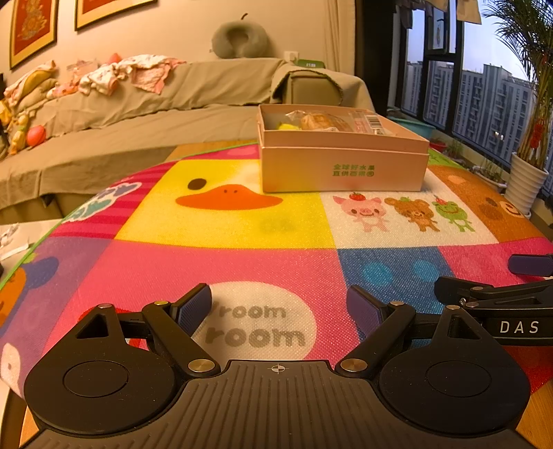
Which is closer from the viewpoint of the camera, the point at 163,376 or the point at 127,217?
the point at 163,376

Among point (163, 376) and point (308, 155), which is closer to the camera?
point (163, 376)

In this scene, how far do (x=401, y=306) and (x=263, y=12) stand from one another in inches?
65.43

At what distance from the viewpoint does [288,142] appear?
0.238m

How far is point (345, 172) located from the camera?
258 millimetres

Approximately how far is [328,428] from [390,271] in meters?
0.152

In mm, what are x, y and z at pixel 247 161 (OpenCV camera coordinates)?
(-41, -90, 342)

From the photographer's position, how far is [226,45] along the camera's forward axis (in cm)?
117.3

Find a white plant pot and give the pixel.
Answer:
(525, 183)

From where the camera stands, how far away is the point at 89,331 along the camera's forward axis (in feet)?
0.227

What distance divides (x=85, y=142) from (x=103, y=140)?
142mm

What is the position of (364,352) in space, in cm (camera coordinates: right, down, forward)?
(2.5, 3.6, 6.6)

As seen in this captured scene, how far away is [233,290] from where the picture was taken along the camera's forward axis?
6.28 inches

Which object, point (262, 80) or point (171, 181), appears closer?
point (171, 181)

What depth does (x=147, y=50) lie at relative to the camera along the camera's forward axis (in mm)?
1180

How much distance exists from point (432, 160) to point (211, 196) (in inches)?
14.01

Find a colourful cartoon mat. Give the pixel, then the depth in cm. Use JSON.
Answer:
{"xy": [225, 221], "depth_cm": 22.3}

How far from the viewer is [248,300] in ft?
0.501

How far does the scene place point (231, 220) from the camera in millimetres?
225

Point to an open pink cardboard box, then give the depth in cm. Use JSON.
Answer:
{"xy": [342, 166], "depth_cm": 25.4}
